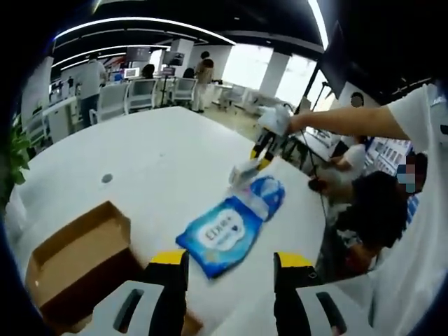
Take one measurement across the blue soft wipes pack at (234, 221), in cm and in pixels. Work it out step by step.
Actual size ≈ 12.0 cm
Opposite edges: (221, 202), (251, 246)
Size in pixels = √((251 − 221)² + (246 − 202)²) = 53 px
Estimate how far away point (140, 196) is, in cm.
33.6
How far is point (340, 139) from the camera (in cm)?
166.2
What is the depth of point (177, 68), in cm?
260.5
